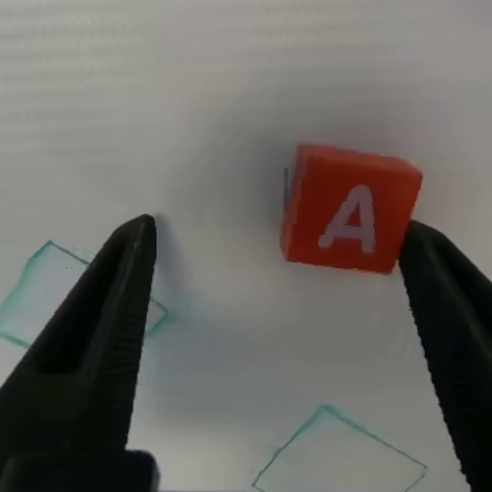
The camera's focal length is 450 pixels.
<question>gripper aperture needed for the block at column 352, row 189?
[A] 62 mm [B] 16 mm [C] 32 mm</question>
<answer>[C]</answer>
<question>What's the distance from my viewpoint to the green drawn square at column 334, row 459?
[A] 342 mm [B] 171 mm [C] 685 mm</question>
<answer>[B]</answer>
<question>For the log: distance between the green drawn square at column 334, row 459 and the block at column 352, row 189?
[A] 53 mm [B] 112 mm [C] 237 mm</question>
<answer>[B]</answer>
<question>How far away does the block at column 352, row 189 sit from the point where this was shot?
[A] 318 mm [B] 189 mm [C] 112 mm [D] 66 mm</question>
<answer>[C]</answer>
